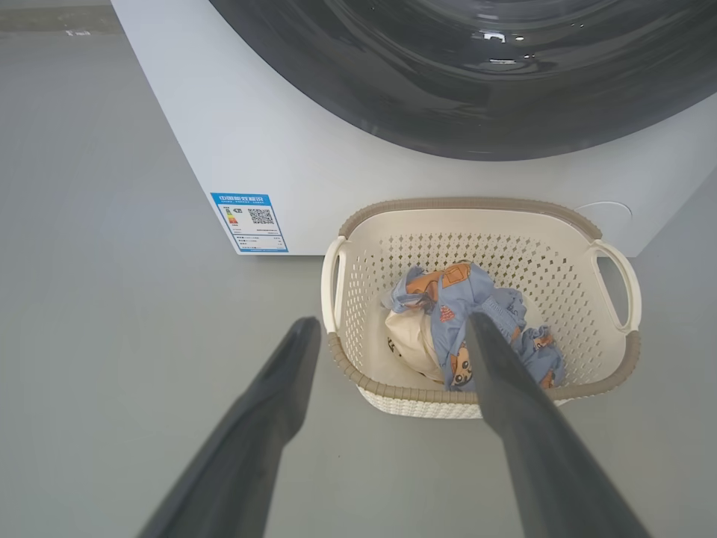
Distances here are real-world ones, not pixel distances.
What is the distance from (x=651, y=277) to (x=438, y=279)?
1.102 ft

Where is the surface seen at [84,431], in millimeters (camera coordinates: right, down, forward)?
(-290, 173, 419)

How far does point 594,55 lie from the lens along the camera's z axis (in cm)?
24.7

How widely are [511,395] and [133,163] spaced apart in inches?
30.62

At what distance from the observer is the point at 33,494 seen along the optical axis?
1.267ft

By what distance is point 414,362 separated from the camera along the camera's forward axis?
1.284ft

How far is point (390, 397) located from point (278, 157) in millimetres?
254

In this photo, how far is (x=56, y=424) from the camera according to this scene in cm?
42.5

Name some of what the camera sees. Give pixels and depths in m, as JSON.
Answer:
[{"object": "blue label", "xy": [250, 221], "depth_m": 0.463}, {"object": "basket", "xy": [470, 204], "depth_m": 0.406}]

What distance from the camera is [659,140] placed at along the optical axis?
32.8cm

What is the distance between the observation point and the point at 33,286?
1.761 ft

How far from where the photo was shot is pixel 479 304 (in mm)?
379

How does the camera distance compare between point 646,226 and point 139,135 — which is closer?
point 646,226

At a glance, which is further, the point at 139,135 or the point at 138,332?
the point at 139,135

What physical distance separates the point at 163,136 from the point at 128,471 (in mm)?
577

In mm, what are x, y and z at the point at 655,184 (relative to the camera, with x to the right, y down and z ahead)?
(333, -95, 374)

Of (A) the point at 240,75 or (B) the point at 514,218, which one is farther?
(B) the point at 514,218

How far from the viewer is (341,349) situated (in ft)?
1.07
